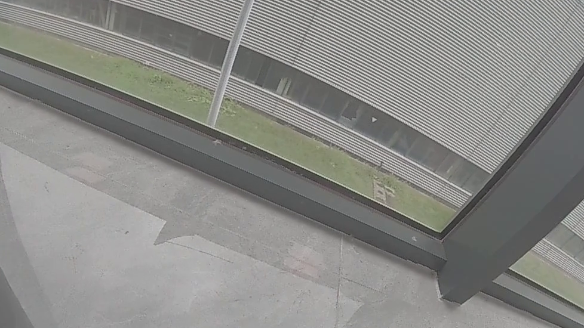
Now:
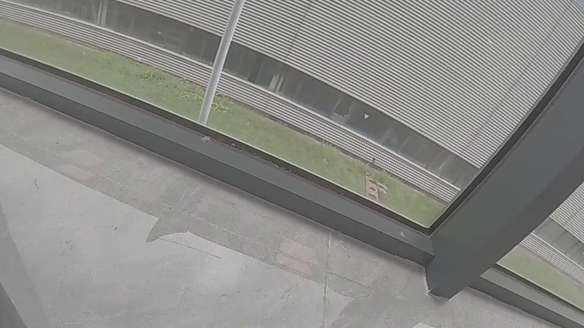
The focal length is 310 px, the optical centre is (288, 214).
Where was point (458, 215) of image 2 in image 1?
[470, 220]
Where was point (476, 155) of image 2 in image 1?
[485, 159]
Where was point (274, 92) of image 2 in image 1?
[281, 96]
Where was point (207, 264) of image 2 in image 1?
[219, 269]
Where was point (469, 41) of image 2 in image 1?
[482, 44]
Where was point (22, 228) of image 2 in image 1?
[32, 232]
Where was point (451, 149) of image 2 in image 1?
[460, 153]
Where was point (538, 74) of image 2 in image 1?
[551, 77]
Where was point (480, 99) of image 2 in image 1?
[493, 102]
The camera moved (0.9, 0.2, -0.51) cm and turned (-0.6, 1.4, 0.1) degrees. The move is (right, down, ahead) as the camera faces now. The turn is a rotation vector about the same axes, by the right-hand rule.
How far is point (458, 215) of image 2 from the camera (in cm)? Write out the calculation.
In image 1: (470, 220)
Lens distortion: too large to triangulate
Estimated depth ≈ 66.8 cm
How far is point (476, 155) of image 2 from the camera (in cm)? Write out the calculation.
In image 1: (485, 159)
Lens distortion: too large to triangulate
Estimated depth ≈ 61.4 cm
